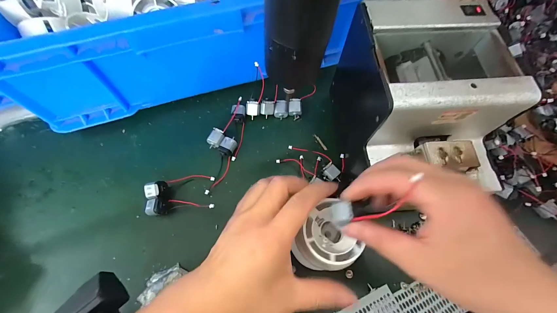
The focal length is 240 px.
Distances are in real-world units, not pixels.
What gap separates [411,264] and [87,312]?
23.1 cm

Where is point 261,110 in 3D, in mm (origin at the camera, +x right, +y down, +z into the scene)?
(-23, -64, 339)

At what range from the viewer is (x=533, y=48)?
33.3cm

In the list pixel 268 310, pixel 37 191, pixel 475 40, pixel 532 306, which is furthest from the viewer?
pixel 37 191

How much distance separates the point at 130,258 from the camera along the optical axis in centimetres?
27.6

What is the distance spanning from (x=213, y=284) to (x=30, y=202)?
0.926 ft

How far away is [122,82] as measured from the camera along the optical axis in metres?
0.293

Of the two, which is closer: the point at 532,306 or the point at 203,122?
the point at 532,306

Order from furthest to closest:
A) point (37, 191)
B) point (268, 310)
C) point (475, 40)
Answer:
point (37, 191)
point (475, 40)
point (268, 310)

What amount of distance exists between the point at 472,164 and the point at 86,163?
1.428 ft

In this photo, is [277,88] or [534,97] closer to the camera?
[534,97]

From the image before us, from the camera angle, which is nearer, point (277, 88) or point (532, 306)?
point (532, 306)

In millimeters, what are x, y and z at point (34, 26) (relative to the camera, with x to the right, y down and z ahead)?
(-269, -144, 268)

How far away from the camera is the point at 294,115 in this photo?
34.6 cm

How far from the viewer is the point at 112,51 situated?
242 mm

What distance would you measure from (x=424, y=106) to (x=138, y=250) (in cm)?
32.3

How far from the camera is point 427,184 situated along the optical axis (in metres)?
0.139

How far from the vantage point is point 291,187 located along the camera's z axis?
0.667ft

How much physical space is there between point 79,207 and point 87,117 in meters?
0.114

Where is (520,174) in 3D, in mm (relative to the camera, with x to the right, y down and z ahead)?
(297, 22, 299)

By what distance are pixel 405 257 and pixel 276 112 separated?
244mm

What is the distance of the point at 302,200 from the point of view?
0.184 m

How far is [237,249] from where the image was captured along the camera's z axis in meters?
0.187
